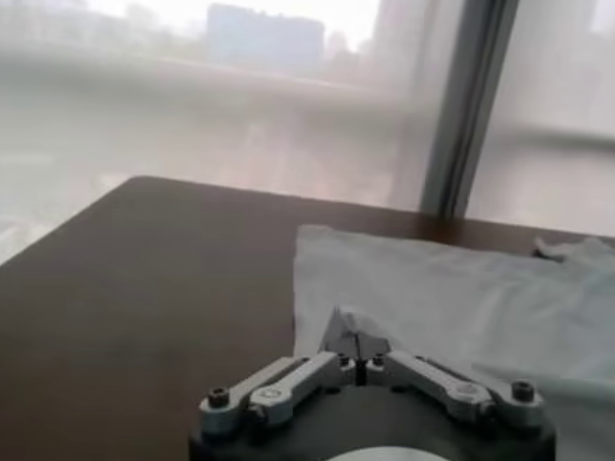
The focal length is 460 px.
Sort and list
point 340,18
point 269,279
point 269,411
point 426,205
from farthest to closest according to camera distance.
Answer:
point 426,205 → point 340,18 → point 269,279 → point 269,411

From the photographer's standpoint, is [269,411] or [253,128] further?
[253,128]

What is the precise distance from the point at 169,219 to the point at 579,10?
810 mm

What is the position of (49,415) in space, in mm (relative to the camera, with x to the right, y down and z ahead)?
(-148, 107, 272)

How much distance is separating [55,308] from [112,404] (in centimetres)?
12.7

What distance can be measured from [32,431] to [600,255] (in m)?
0.67

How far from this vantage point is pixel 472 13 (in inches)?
31.76

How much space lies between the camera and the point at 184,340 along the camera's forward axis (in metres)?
0.36

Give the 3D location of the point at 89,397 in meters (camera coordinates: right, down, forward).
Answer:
(-0.134, 0.103, 0.291)

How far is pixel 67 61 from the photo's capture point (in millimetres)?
840

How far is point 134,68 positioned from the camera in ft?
2.77

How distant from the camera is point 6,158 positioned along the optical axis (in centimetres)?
90.1

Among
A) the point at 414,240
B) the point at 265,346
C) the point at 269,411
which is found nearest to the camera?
the point at 269,411

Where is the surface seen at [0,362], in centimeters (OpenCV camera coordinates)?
(-19.9, 8.6, 30.9)

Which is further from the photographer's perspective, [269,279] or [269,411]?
[269,279]

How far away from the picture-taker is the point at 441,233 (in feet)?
2.13

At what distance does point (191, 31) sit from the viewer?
2.689ft

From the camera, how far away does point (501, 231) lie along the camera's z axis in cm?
68.7

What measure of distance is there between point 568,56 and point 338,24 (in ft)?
1.45

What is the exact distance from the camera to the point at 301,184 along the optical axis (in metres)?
0.92

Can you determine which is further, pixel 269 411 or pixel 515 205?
pixel 515 205

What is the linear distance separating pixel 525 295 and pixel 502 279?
0.04 m

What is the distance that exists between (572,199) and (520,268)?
1.648 ft
